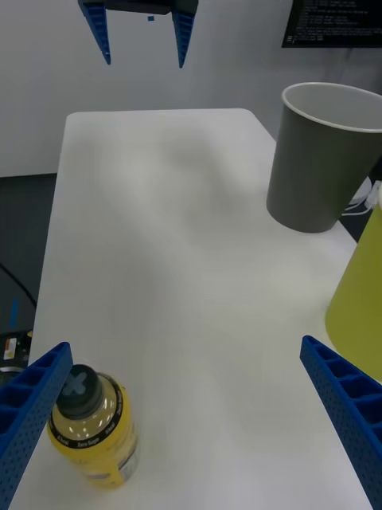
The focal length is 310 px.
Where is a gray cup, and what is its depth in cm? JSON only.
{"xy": [324, 146], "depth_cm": 49.5}
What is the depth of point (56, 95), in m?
1.67
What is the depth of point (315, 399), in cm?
40.9
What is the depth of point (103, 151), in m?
0.82
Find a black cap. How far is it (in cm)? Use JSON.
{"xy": [83, 392], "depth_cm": 20.0}
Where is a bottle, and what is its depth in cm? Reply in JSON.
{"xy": [93, 422], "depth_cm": 21.7}
